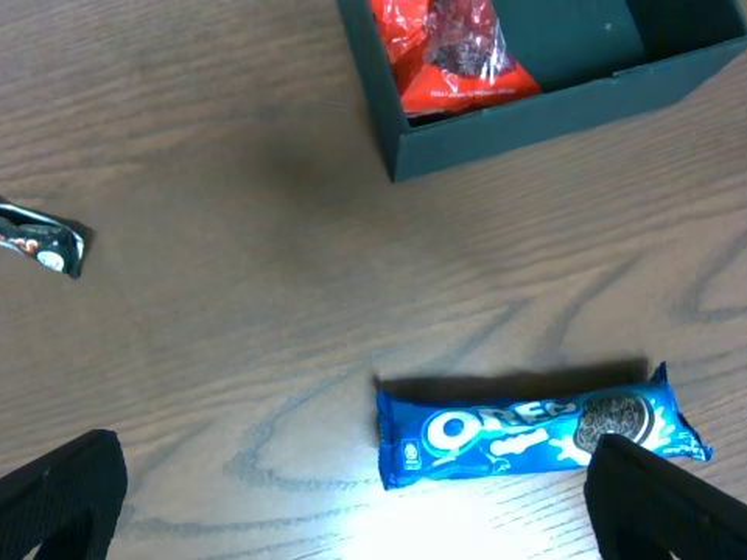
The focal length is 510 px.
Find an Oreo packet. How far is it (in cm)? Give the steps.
Position in the image: (494, 437)
Endpoints: (382, 439), (678, 412)
Span in the image = sqrt((678 - 382)**2 + (439 - 412)**2) = 297 px
Physical span ~ 16.5 cm
Distance = focal length * physical span / span in the image = 510 * 16.5 / 297 = 28.3 cm
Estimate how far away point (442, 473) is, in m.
0.28
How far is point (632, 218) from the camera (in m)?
0.33
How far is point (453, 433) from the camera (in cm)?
28.1
